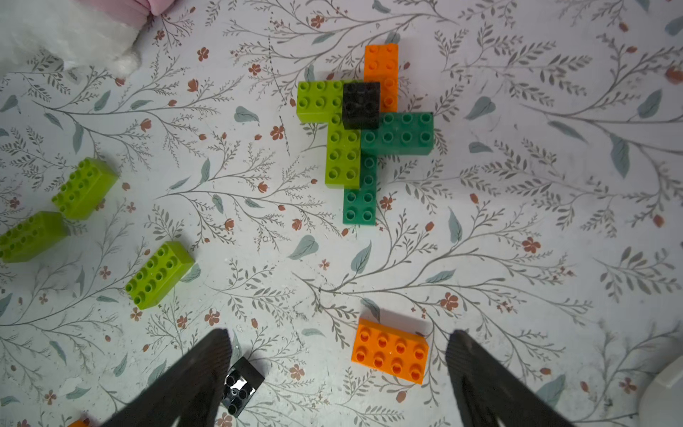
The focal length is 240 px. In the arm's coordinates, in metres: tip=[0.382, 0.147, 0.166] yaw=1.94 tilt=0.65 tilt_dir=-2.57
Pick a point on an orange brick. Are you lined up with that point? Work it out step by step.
Orange brick: pixel (390, 350)
Going straight down, the gripper lands at: (361, 289)
Offset right in the picture ≈ 0.027 m
Offset up in the picture ≈ -0.047 m
Picture right, in the arm's axes = (cos(yaw), sin(yaw)) = (cos(1.94), sin(1.94)) = (-0.361, 0.933)
Picture up, in the arm's axes = (-sin(yaw), cos(yaw)) = (-0.933, -0.361)
Move = offset right × picture right + offset up × picture up = 0.027 × (-0.361, 0.933) + (-0.047) × (-0.933, -0.361) = (0.034, 0.042) m
New position = tip + move = (0.382, 0.147) + (0.034, 0.042) = (0.416, 0.189) m
Distance to move = √(0.034² + 0.042²) = 0.054 m
Lined up (within 0.02 m)? 0.054 ≥ 0.02, so no
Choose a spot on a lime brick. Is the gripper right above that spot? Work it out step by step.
Lime brick: pixel (164, 269)
Going straight down, the gripper lands at: (361, 289)
Offset right in the picture ≈ -0.209 m
Offset up in the picture ≈ 0.015 m
Picture right, in the arm's axes = (cos(yaw), sin(yaw)) = (cos(1.94), sin(1.94)) = (-0.361, 0.933)
Picture up, in the arm's axes = (-sin(yaw), cos(yaw)) = (-0.933, -0.361)
Move = offset right × picture right + offset up × picture up = -0.209 × (-0.361, 0.933) + 0.015 × (-0.933, -0.361) = (0.061, -0.200) m
New position = tip + move = (0.382, 0.147) + (0.061, -0.200) = (0.443, -0.053) m
Distance to move = √(0.061² + (-0.200)²) = 0.209 m
Lined up (within 0.02 m)? 0.209 ≥ 0.02, so no
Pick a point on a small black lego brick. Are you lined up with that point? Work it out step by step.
Small black lego brick: pixel (361, 94)
Going straight down, the gripper lands at: (361, 289)
Offset right in the picture ≈ 0.004 m
Offset up in the picture ≈ 0.160 m
Picture right, in the arm's axes = (cos(yaw), sin(yaw)) = (cos(1.94), sin(1.94)) = (-0.361, 0.933)
Picture up, in the arm's axes = (-sin(yaw), cos(yaw)) = (-0.933, -0.361)
Move = offset right × picture right + offset up × picture up = 0.004 × (-0.361, 0.933) + 0.160 × (-0.933, -0.361) = (-0.151, -0.054) m
New position = tip + move = (0.382, 0.147) + (-0.151, -0.054) = (0.231, 0.093) m
Distance to move = √((-0.151)² + (-0.054)²) = 0.160 m
Lined up (within 0.02 m)? 0.160 ≥ 0.02, so no
